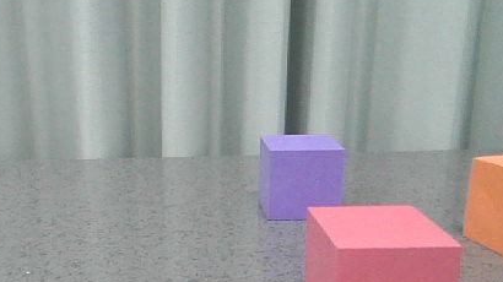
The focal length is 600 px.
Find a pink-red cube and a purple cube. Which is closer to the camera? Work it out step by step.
Pink-red cube: at (383, 266), depth ≈ 28.8 cm
Purple cube: at (302, 166), depth ≈ 48.5 cm
Compare the depths: 28.8 < 48.5
Closer to the camera: pink-red cube
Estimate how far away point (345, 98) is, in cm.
72.7
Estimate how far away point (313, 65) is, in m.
0.709
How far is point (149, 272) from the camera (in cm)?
40.3
